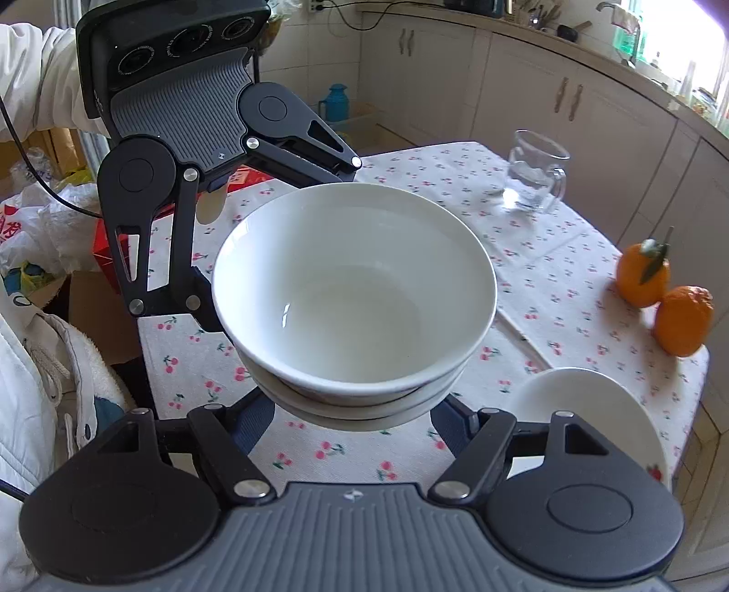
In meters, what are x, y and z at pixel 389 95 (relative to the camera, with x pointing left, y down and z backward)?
(-0.188, -1.131, -1.500)

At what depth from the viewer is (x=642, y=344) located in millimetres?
286

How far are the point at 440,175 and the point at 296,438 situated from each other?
0.403 meters

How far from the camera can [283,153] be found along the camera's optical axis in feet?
0.547

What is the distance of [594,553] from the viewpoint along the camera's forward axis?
0.104 feet

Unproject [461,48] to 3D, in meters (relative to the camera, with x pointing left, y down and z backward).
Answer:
(-0.435, -1.073, -1.011)

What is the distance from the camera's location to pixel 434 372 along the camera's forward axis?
9.1 centimetres

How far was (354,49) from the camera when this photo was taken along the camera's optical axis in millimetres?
1447

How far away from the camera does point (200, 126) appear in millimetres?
138

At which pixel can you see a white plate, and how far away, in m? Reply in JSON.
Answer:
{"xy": [587, 410], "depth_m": 0.216}

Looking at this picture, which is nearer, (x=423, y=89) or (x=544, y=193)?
(x=544, y=193)

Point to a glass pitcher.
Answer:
[535,173]

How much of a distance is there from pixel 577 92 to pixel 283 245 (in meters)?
1.184

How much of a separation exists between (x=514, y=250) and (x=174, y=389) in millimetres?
373

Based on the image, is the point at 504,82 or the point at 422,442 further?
the point at 504,82

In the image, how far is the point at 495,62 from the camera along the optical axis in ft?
3.061

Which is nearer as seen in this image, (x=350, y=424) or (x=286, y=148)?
(x=350, y=424)

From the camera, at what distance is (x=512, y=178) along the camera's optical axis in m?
0.404

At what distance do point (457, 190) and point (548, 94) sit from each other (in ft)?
2.902
